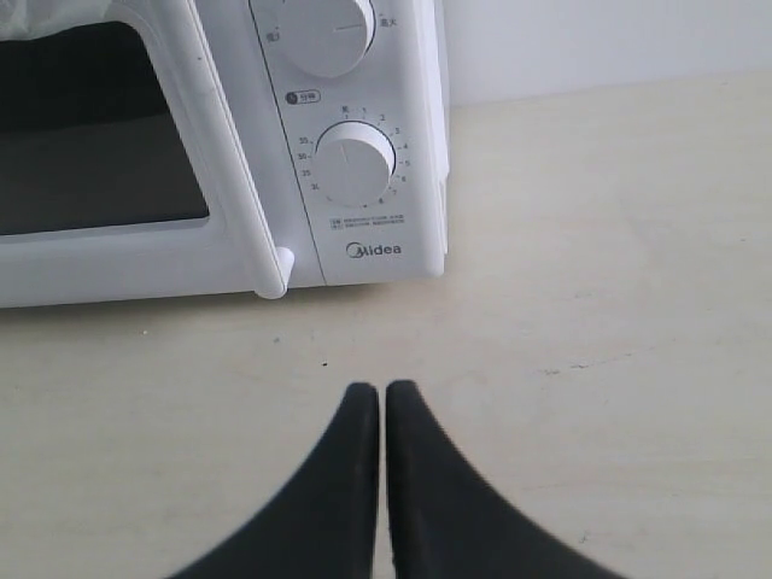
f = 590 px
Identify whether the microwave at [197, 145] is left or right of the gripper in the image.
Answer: Left
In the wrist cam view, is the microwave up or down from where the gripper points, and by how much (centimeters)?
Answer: 2.0 centimeters up
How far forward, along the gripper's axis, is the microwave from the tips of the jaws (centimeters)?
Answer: 23.2 centimeters
